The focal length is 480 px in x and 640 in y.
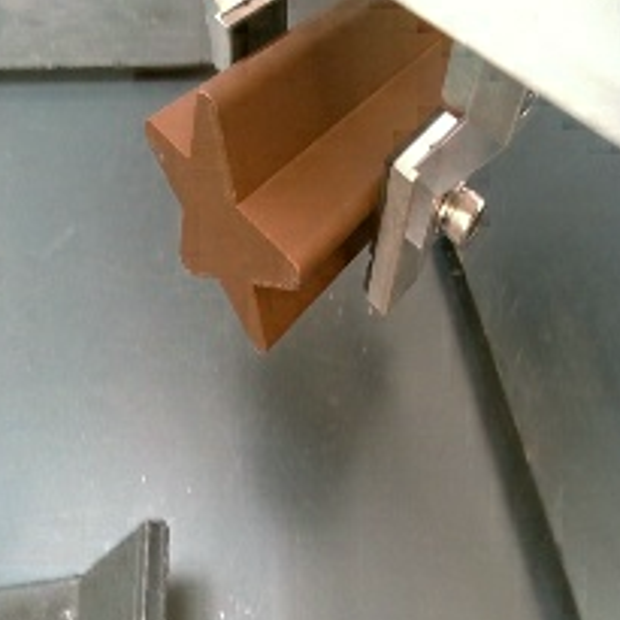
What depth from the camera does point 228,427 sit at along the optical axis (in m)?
0.175

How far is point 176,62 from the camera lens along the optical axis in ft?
0.862

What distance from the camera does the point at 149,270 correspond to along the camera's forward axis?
205mm

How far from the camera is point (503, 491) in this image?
6.79 inches

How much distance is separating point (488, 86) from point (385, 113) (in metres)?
0.038

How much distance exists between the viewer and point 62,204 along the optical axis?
8.62 inches

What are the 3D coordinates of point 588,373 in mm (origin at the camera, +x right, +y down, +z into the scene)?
(93, 16, 162)

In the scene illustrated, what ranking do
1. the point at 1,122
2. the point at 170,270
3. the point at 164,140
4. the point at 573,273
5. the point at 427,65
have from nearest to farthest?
the point at 164,140
the point at 427,65
the point at 573,273
the point at 170,270
the point at 1,122

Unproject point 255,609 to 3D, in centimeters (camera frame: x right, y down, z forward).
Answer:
(-1.7, 7.0, 14.8)

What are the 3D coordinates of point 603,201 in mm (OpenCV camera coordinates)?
(106, -30, 175)

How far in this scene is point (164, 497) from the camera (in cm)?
16.1

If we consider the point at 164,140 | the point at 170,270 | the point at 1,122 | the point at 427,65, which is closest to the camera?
the point at 164,140

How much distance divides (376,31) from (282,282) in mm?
65

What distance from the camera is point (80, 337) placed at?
0.613 ft

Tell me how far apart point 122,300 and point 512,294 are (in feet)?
0.519

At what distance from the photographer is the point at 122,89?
0.262 meters

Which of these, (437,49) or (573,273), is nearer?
(437,49)

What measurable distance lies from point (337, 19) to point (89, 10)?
0.191m

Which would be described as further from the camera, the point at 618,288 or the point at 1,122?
the point at 1,122

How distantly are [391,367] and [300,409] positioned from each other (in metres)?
0.040

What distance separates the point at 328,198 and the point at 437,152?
2.6cm

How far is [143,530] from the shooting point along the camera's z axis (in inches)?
4.73

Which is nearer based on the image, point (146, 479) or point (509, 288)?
point (146, 479)
